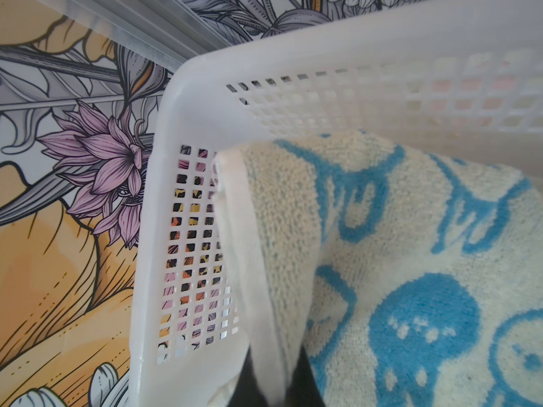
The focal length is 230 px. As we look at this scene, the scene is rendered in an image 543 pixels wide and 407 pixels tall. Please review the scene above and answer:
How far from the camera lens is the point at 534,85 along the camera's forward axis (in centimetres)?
8.9

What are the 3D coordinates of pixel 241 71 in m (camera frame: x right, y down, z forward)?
(-0.017, -0.072, 0.134)

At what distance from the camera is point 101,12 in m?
0.18

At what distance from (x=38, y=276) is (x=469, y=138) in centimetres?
29.4

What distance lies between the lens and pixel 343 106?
0.14 m

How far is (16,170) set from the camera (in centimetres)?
15.7

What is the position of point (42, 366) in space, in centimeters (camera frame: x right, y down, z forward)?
(-17.1, 11.4, 18.2)

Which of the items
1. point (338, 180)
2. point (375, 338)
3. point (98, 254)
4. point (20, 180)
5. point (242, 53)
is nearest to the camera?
point (338, 180)

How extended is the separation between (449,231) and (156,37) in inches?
10.09

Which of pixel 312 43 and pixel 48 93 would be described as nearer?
pixel 312 43

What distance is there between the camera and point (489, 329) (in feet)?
0.36

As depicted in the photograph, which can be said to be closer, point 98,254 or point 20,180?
point 20,180

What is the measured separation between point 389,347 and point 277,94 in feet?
0.45

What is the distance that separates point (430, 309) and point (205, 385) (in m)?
0.19

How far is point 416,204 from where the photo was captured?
85 millimetres

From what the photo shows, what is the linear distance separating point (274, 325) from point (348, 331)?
1.90 inches

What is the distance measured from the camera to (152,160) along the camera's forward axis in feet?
0.56

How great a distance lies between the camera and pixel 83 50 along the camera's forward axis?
0.587 feet

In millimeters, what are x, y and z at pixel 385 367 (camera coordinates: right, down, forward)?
(50, 67, 103)

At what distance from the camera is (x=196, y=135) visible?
0.18 metres

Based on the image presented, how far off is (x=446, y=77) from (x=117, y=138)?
0.24m

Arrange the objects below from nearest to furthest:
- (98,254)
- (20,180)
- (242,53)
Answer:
(242,53), (20,180), (98,254)

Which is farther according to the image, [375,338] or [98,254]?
[98,254]
